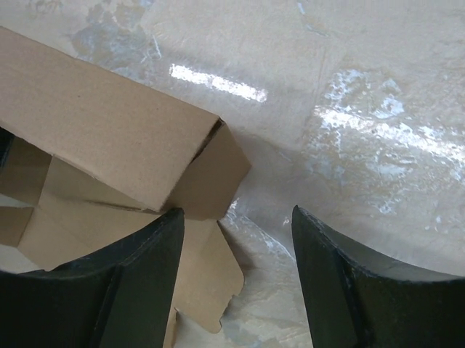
Measured at the fingertips, my distance to the box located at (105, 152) is 6.8cm.
